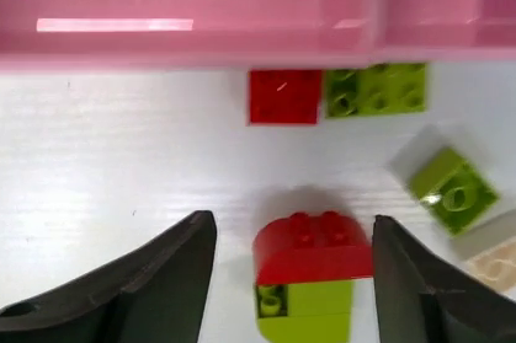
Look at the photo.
> gripper axis vs the lime brick located at column 376, row 90: inside 2 cm?
Nope.
> Align with the cream brick located at column 507, row 252: left or right?
Right.
> from the fingertips, is the red brick located at column 283, row 97 under 6 cm away
Nope.
> Question for the scene: gripper goes 3.6 cm ahead in its facing direction — is the lime brick located at column 376, row 90 still beyond it?
Yep.
